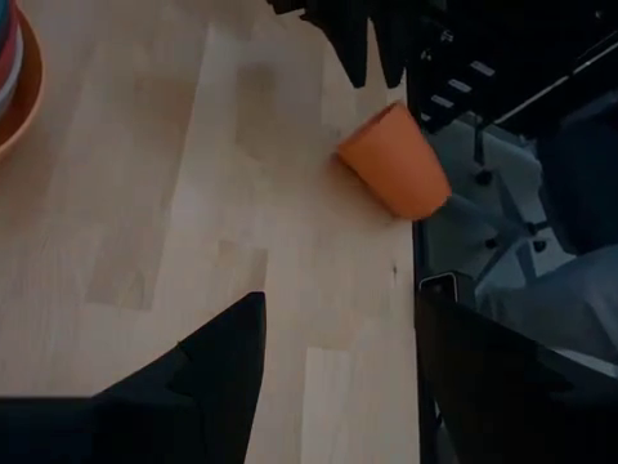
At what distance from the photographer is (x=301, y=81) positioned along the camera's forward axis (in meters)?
0.437

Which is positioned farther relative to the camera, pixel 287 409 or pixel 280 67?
pixel 280 67

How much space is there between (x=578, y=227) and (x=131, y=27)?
4.162ft

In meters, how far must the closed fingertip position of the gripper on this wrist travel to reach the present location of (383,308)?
0.292

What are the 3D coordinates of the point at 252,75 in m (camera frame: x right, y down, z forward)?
(-0.055, -0.154, 0.410)

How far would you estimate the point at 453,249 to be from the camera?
5.248 ft

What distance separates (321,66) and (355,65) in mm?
104

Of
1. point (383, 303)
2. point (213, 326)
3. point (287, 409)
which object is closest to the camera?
point (213, 326)

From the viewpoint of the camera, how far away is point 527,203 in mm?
1862

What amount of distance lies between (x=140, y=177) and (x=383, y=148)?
0.207 metres

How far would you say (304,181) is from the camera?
0.396m

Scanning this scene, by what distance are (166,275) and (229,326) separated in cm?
24.4

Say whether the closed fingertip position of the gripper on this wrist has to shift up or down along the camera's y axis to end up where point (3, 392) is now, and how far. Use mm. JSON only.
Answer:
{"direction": "down", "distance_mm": 75}

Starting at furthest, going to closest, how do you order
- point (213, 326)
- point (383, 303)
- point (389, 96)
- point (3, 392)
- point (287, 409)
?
point (389, 96), point (383, 303), point (287, 409), point (3, 392), point (213, 326)

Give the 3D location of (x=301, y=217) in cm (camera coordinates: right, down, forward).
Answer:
(-0.7, -1.3, 38.1)

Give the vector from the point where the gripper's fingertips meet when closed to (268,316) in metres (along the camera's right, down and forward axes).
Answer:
(-0.041, 0.048, 0.225)

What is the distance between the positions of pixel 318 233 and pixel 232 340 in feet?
1.021

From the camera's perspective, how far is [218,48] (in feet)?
1.313

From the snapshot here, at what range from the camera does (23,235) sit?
0.272 metres

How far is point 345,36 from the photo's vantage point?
1.165 feet

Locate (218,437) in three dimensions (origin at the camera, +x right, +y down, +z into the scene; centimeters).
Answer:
(-1.4, 3.2, 6.5)

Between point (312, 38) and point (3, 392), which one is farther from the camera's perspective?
point (312, 38)

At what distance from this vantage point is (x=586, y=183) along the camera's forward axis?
1250 mm

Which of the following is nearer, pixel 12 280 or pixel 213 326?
pixel 213 326

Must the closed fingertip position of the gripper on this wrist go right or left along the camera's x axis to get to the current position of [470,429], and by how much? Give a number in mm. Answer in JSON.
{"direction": "right", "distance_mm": 22}

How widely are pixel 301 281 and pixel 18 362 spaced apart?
0.208 m

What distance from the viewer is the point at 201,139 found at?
0.359 metres
